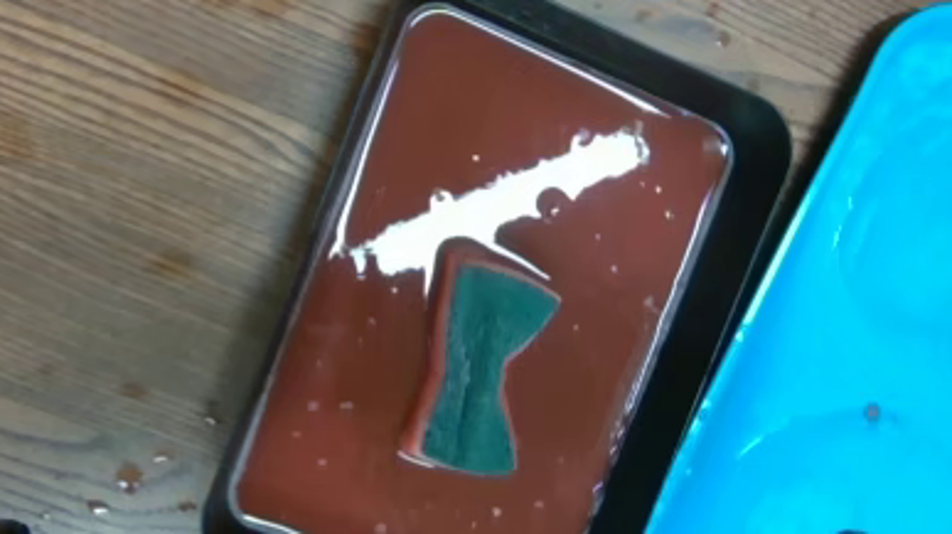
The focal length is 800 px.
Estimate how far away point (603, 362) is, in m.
0.385
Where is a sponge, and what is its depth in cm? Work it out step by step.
Pixel: (493, 306)
Edges: (460, 468), (503, 261)
Size in pixels = sqrt((503 - 460)**2 + (468 - 261)**2) = 211 px
Actual size ~ 9.5 cm
Distance from the camera = focal length * actual size / size in pixels = 800 * 9.5 / 211 = 36.0 cm
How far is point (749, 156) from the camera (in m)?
0.375
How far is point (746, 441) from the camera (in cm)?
40.1
